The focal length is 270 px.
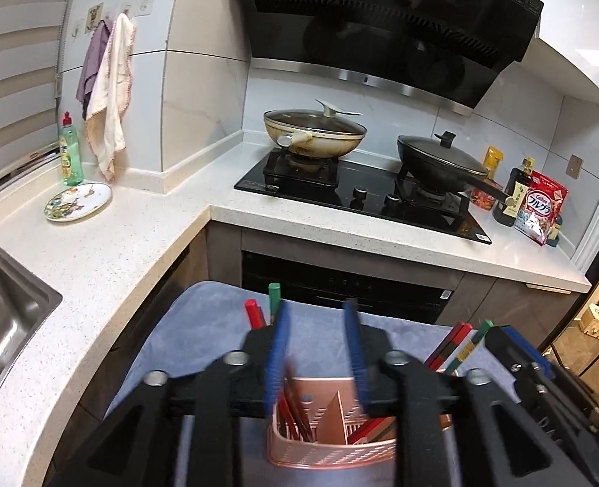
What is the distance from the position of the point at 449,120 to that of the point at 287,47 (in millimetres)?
716

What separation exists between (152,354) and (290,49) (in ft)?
3.280

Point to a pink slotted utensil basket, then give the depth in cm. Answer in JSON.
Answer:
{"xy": [329, 448], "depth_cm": 17.5}

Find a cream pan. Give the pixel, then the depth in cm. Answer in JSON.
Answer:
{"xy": [315, 134], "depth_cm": 67.4}

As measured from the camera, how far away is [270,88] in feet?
3.224

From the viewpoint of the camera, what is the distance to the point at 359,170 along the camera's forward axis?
3.214ft

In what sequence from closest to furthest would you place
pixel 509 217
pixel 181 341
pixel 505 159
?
pixel 181 341, pixel 509 217, pixel 505 159

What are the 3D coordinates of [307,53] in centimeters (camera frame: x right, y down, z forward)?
(1.9, -68.4, 80.9)

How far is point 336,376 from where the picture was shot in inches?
14.56

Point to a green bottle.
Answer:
(70,152)

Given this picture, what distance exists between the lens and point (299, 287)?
2.411 feet

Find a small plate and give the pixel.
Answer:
(79, 201)

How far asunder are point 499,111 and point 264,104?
40.76 inches

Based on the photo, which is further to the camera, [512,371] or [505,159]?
[505,159]

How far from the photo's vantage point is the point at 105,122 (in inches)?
19.71

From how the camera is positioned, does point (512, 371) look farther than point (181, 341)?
No

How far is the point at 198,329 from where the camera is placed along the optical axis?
0.400 meters

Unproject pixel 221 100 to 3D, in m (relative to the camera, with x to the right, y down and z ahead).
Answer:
(-0.273, -0.483, 0.807)

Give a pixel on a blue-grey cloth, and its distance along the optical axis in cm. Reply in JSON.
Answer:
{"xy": [209, 329], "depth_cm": 40.6}

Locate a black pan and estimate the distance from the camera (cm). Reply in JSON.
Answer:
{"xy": [444, 161], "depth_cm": 64.7}

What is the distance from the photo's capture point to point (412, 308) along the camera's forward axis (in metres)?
0.723

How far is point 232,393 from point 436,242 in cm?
67.4

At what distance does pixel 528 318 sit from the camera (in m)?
0.686
